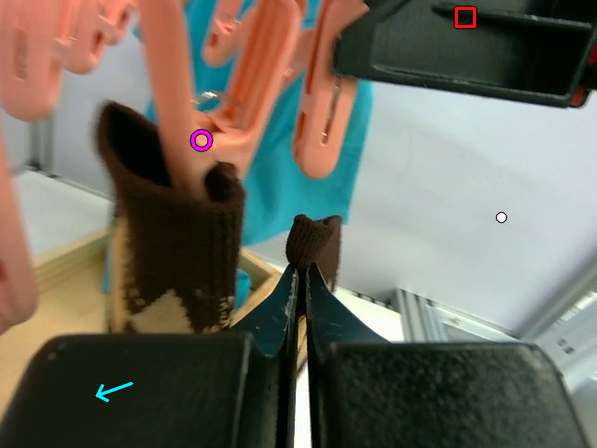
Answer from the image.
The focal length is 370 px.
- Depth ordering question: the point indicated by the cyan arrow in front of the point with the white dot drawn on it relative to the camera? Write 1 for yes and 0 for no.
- 1
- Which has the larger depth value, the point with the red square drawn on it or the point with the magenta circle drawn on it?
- the point with the red square drawn on it
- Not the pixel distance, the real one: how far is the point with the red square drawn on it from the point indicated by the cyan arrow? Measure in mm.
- around 134mm
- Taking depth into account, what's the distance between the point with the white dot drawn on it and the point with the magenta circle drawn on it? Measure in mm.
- around 674mm
